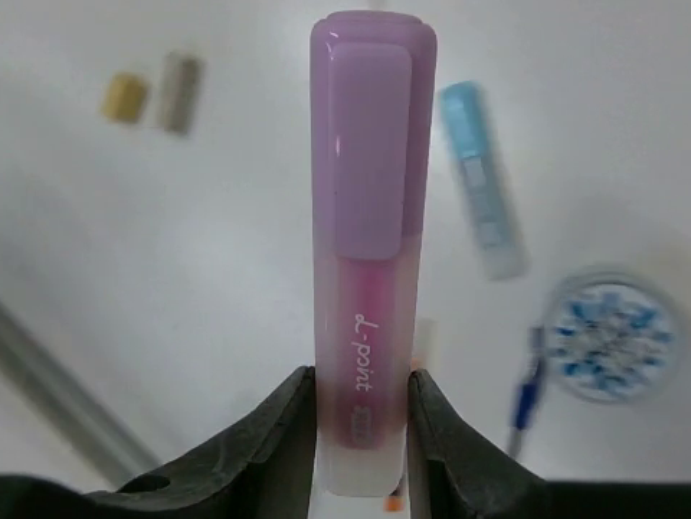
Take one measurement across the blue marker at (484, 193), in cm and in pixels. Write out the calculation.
Physical size: about 12.4 cm
Edges: (455, 84), (507, 277)
Size in pixels = sqrt((507 - 455)^2 + (277 - 84)^2) = 200 px
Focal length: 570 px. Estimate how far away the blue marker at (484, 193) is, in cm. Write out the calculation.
Distance from the camera = focal length * physical size / size in pixels = 570 * 12.4 / 200 = 35.3 cm
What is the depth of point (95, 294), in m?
0.456
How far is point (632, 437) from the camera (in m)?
0.350
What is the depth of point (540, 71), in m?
0.334
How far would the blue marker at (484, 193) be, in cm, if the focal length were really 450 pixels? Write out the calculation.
Distance from the camera = focal length * physical size / size in pixels = 450 * 12.4 / 200 = 27.9 cm
